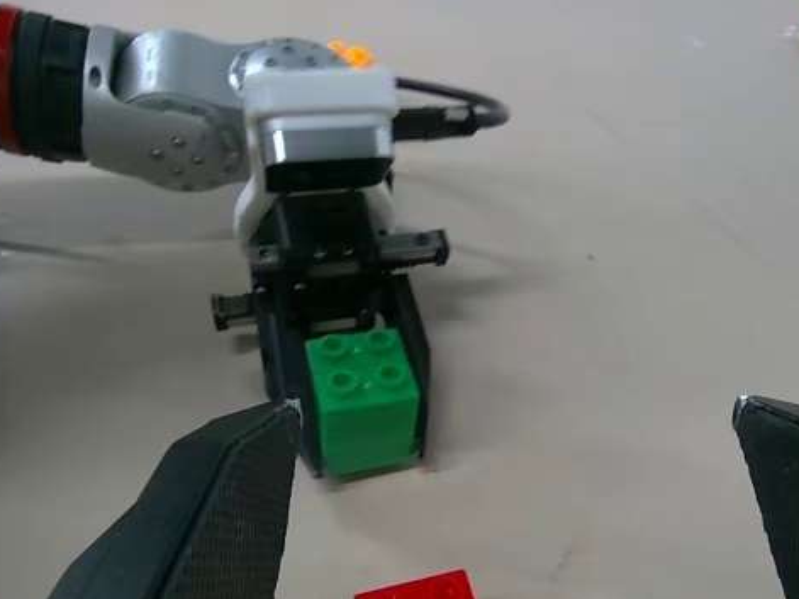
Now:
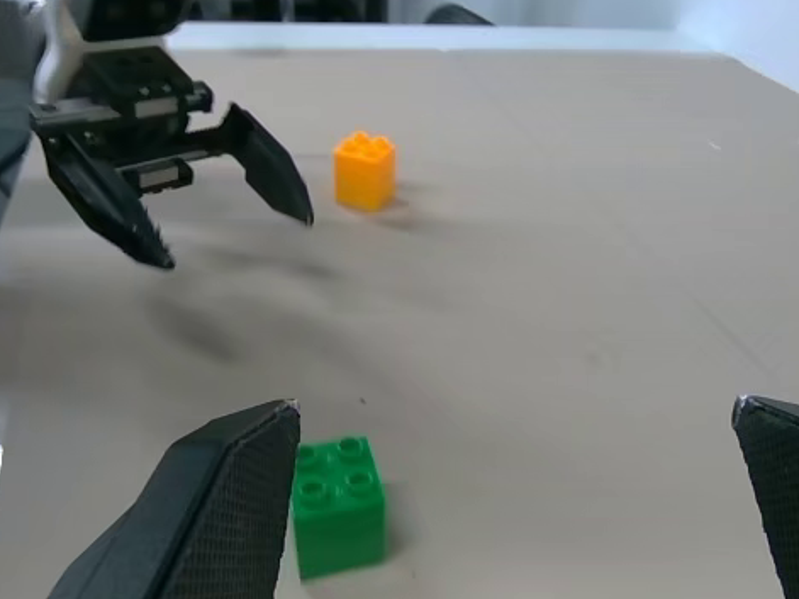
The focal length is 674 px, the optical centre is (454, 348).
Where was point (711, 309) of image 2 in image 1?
[707, 202]
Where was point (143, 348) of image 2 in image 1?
[133, 273]
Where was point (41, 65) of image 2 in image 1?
moved
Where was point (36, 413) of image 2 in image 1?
[31, 343]
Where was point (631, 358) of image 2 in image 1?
[632, 254]
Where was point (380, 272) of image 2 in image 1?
hidden
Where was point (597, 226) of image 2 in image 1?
[585, 127]
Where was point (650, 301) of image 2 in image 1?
[645, 197]
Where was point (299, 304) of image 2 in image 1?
hidden
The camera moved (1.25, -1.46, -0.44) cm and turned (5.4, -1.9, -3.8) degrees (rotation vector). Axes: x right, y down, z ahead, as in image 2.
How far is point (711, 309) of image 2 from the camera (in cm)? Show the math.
Match in image 1: (707, 202)
Lens distortion: small
With the camera's turn undone = (707, 202) rotated by (-5.4, 1.9, 3.8) degrees = (736, 284)
Parallax in x = 736 − 711 = 25 px
Pixels from centre = 736 − 454 = 282 px
Depth = (focal length × move right − pixels from centre × move ahead) / parallax = (674 × 1.25 − 282 × (-0.44)) / 25 = (842.5 − (-124.08)) / 25 = 966.58 / 25 = 38.7 cm
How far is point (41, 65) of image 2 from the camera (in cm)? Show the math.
Match in image 1: it moved, so can't triangulate
Depth by eye ≈ 30.3 cm
